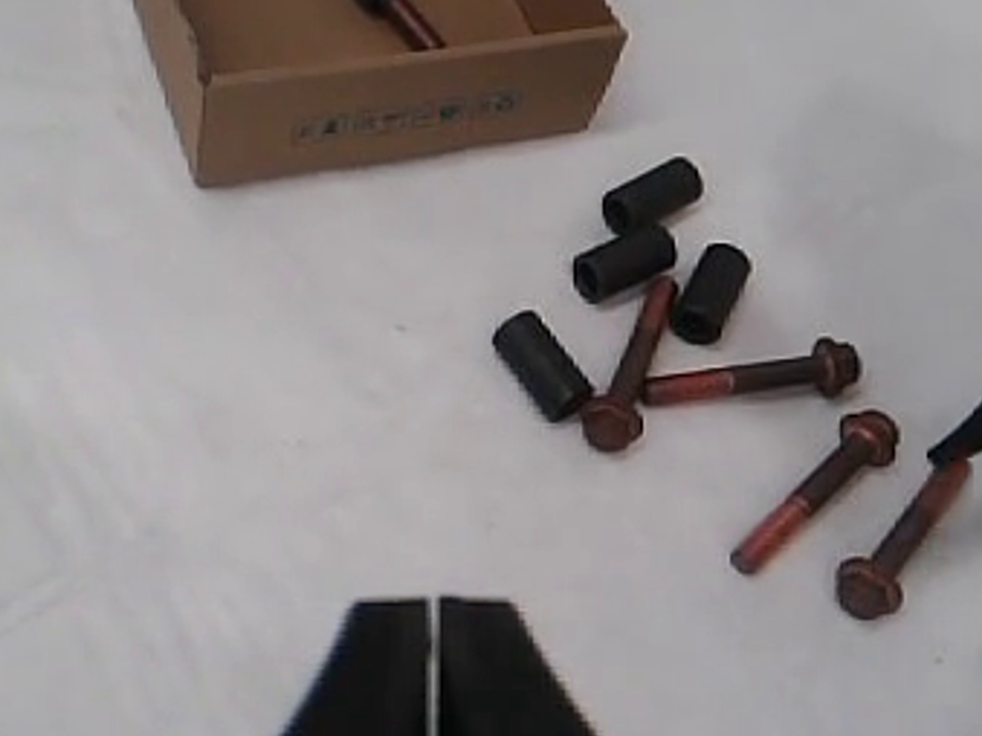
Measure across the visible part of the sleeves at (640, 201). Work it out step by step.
Real size ~ 3.6 cm
Opposite edges: (607, 219), (700, 172)
Size in pixels = sqrt((700 - 607)**2 + (219 - 172)**2) = 104 px
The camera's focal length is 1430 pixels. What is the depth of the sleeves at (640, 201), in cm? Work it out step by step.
Distance from the camera = focal length * real size / size in pixels = 1430 * 3.6 / 104 = 49.5 cm
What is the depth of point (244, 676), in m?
0.388
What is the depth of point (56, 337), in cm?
43.3
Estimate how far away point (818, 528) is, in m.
0.447
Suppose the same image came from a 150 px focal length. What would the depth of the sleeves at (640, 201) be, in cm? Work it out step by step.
Distance from the camera = focal length * real size / size in pixels = 150 * 3.6 / 104 = 5.2 cm
